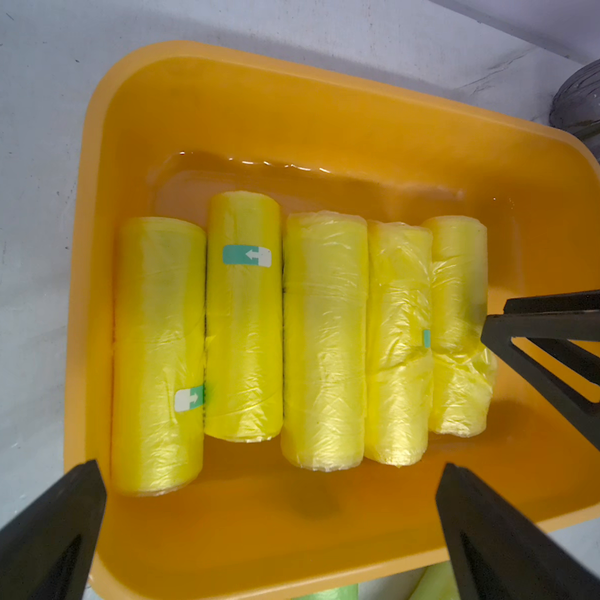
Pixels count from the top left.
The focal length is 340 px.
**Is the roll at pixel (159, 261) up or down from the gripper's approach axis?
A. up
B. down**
A

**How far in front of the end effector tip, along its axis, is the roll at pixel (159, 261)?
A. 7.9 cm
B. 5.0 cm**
A

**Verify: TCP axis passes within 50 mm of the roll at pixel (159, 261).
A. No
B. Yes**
A

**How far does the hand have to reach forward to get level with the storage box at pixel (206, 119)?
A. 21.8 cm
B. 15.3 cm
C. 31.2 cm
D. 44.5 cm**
B

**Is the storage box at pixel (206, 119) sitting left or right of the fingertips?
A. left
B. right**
A

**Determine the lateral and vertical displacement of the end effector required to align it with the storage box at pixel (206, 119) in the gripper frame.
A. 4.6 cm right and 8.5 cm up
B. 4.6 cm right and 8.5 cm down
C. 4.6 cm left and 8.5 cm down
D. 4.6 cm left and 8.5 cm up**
D

